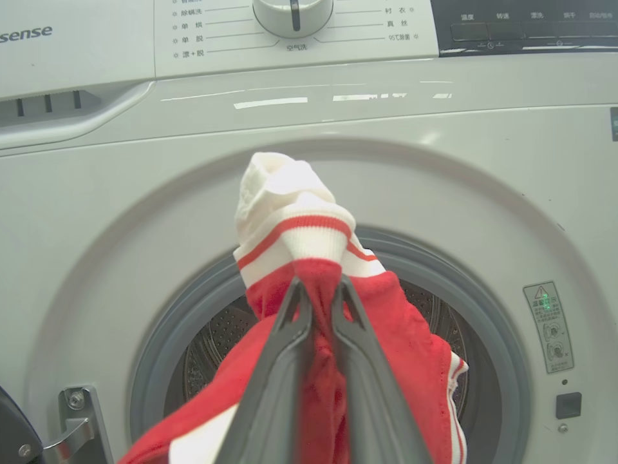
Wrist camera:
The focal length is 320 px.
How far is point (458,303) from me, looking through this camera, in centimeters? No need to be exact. Roughly 22 cm
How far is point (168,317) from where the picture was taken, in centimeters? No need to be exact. Roughly 23 cm
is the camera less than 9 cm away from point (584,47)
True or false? False
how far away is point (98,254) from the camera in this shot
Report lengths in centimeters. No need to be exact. Roughly 22 cm
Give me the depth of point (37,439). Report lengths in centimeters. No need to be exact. Roughly 19 cm
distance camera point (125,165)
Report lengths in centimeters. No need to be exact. Roughly 21 cm
